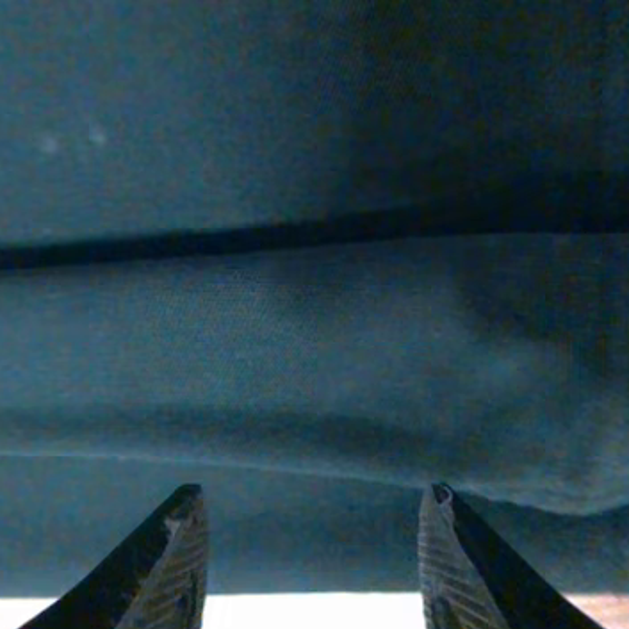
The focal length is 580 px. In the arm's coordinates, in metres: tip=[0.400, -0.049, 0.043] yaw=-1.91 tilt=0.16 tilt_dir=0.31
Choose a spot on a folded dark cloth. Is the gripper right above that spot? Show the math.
Folded dark cloth: pixel (248, 359)
Going straight down, the gripper lands at: (331, 403)
Error right in the image: about -0.020 m
Error up in the image: about 0.011 m
Image right, in the arm's axes = (cos(yaw), sin(yaw)) = (cos(-1.91), sin(-1.91)) = (-0.333, -0.943)
Image up, in the arm's axes = (-sin(yaw), cos(yaw)) = (0.943, -0.333)
Move = error right * image right + error up * image up = -0.020 * (-0.333, -0.943) + 0.011 * (0.943, -0.333) = (0.017, 0.015) m
New position = tip + move = (0.400, -0.049) + (0.017, 0.015) = (0.417, -0.034) m
Length of the move = sqrt(0.017^2 + 0.015^2) = 0.023 m
Lined up (within 0.02 m)? 0.023 >= 0.02, so no
